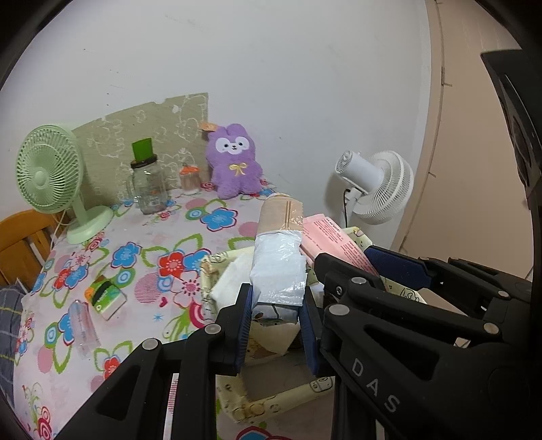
- For the log: distance between the small orange-capped jar at (190, 178) and the purple plush rabbit at (235, 166)?
a. 7.7 centimeters b. 13.3 centimeters
- b
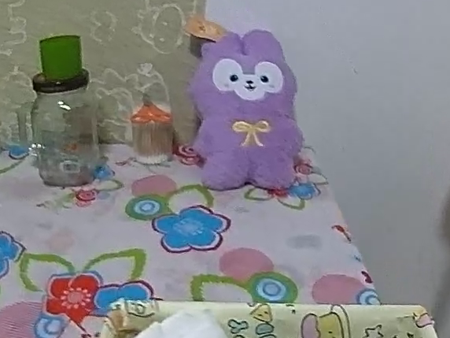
- For the log: distance between the small orange-capped container at (151, 134) and the green lid at (61, 57)?
a. 8.3 centimeters b. 16.3 centimeters c. 62.2 centimeters d. 31.8 centimeters
- b
